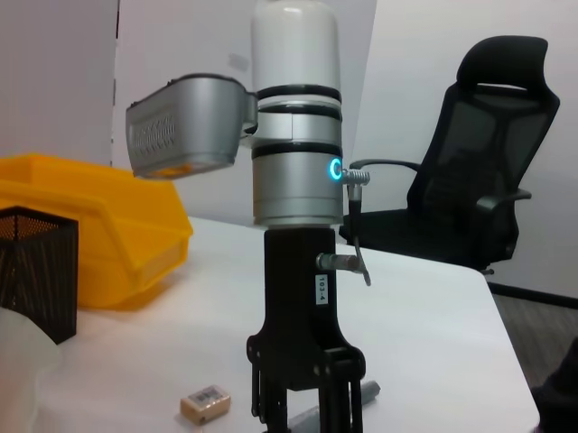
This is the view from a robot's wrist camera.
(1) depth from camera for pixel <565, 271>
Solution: about 274.9 cm
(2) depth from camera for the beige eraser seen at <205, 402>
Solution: about 41.0 cm
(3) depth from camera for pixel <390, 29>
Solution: about 249.2 cm
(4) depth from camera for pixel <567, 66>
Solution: about 243.6 cm
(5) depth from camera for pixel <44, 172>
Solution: about 66.6 cm
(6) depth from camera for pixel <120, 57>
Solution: about 89.0 cm
